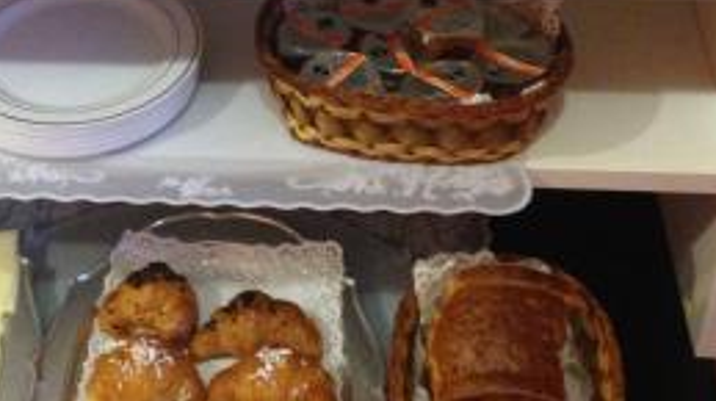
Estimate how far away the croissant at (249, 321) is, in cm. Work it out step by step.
Endpoints: (192, 339), (323, 338)
Real span ≈ 9.6 cm
Apparent span = sqrt((323 - 192)^2 + (339 - 338)^2) = 131 px
Focal length ≈ 1420 px
Distance from the camera = focal length * real span / apparent span = 1420 * 9.6 / 131 = 104.1 cm
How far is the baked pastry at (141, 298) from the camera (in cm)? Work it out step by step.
Endpoints: (96, 313), (199, 313)
Real span ≈ 7.6 cm
Apparent span = 199 - 96 = 103 px
Distance from the camera = focal length * real span / apparent span = 1420 * 7.6 / 103 = 104.8 cm
